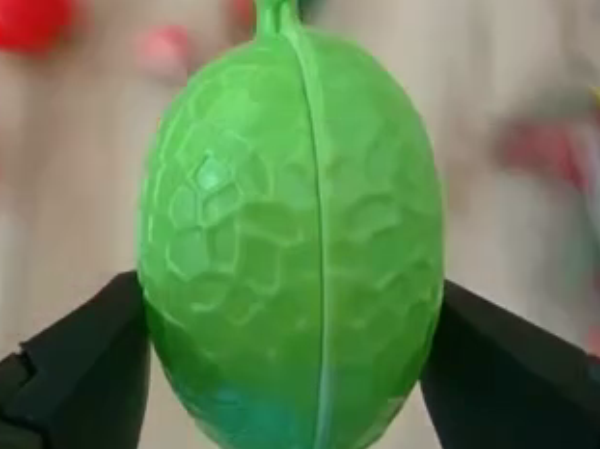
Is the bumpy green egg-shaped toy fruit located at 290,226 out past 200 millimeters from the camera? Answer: no
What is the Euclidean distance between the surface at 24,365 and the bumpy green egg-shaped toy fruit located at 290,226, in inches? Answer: 1.4 inches
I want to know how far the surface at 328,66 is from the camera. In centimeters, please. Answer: 8.5 centimeters
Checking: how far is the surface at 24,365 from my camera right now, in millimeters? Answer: 69 millimeters
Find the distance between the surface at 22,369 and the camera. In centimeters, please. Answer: 6.8 centimeters
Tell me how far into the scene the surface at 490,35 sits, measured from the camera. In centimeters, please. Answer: 33.0 centimeters
